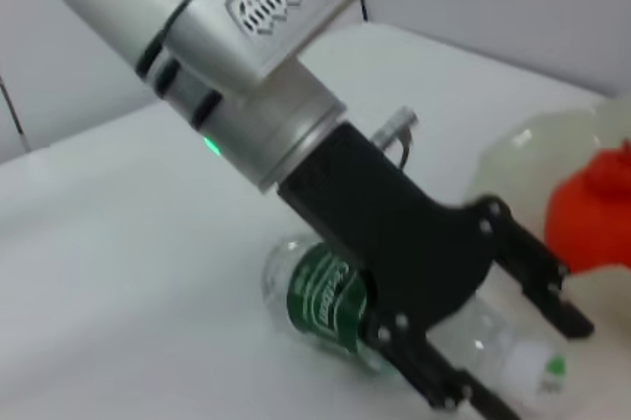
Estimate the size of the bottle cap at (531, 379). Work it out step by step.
Actual size ≈ 3.1 cm
Endpoints: (520, 403), (549, 345)
Size in the image = sqrt((549 - 520)^2 + (403 - 345)^2) = 65 px
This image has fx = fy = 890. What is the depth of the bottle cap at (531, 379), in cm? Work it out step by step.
Distance from the camera = focal length * actual size / size in the image = 890 * 3.1 / 65 = 42.4 cm
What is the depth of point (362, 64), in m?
0.92
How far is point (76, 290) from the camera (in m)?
0.66
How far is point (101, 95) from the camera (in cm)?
95.1
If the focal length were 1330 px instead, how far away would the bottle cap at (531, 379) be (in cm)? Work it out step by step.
Distance from the camera = focal length * actual size / size in the image = 1330 * 3.1 / 65 = 63.4 cm
